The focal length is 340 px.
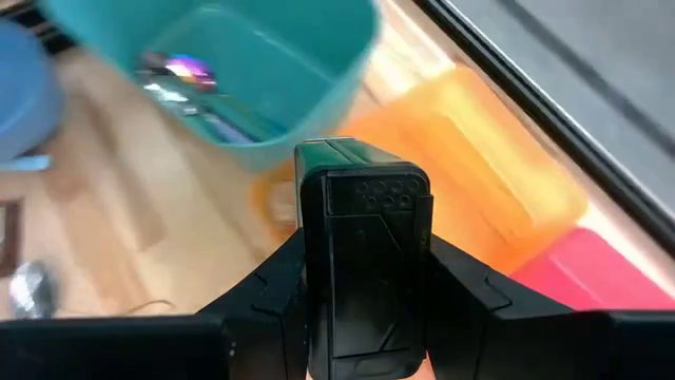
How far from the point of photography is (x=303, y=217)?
0.08 metres

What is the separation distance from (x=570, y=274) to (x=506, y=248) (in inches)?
2.63

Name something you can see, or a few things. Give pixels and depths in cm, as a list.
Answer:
- dark green box (364, 253): 8.2 cm

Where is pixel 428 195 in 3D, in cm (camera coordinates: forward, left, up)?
(8.3, -2.2, -0.2)

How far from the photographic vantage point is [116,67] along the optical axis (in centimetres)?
38.8

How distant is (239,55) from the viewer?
16.55 inches

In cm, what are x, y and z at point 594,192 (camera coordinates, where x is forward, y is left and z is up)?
(37.3, -28.2, -0.6)

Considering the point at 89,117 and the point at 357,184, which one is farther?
the point at 89,117

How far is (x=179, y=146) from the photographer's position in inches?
14.93

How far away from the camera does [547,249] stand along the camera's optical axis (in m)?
0.28

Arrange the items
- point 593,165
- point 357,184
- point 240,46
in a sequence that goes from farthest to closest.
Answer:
point 240,46 > point 593,165 > point 357,184

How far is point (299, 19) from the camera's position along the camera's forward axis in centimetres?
38.6

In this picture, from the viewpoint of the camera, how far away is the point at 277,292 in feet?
0.22

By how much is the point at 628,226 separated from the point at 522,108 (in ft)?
0.55

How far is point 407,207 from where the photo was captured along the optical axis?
0.272ft

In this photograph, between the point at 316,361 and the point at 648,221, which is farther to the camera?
the point at 648,221

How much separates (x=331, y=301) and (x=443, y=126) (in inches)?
13.85

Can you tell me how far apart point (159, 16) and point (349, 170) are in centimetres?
44.3
